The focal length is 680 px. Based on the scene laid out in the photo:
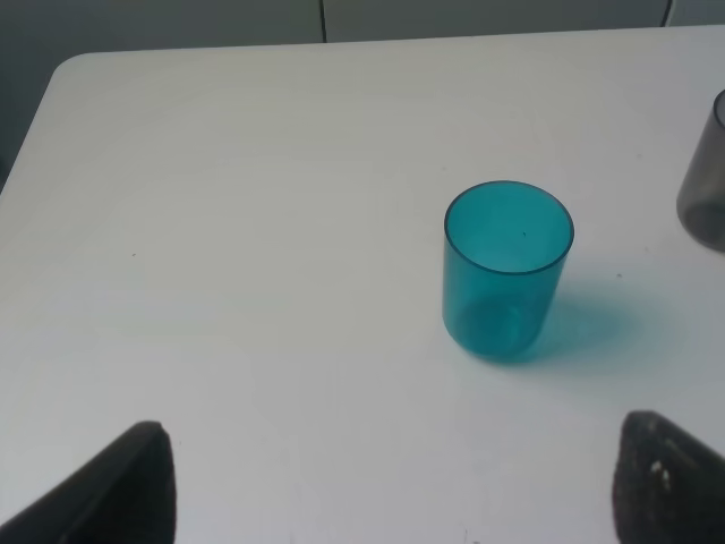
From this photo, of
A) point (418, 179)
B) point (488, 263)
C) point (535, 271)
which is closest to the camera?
point (535, 271)

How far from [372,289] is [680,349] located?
0.214m

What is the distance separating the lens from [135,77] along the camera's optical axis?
673 millimetres

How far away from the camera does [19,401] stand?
1.458 feet

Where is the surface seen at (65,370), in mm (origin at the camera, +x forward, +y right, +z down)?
(460, -201, 62)

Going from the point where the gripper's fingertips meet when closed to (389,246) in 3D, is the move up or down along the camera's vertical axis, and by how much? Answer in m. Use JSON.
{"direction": "up", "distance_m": 0.053}

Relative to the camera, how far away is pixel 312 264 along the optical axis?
51.7 centimetres

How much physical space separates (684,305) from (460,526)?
23.3cm

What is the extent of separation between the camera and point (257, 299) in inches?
19.54

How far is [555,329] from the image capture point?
47.8cm

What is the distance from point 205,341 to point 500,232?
213 mm

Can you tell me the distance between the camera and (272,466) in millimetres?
415

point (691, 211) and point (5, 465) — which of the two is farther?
point (691, 211)

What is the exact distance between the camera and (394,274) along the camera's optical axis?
510 millimetres

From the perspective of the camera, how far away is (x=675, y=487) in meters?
0.101

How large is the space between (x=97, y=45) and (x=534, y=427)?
2.583 ft

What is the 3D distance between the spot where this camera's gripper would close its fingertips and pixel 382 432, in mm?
312

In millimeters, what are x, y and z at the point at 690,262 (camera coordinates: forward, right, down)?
(517, 240, -10)

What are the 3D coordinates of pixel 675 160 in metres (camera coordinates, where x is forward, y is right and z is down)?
(0.589, 0.261, -0.098)

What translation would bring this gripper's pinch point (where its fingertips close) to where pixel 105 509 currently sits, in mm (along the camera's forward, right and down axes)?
(-32, -38, 1)

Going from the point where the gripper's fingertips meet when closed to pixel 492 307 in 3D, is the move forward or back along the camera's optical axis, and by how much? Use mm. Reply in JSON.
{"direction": "forward", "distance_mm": 289}

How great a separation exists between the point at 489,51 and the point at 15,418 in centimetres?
53.5

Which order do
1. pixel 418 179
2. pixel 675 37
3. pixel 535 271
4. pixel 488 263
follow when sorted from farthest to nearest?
pixel 675 37
pixel 418 179
pixel 488 263
pixel 535 271

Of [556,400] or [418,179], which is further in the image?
[418,179]

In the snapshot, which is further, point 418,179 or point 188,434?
point 418,179

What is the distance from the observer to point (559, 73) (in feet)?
2.202

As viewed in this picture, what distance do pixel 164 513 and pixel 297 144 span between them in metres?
0.517
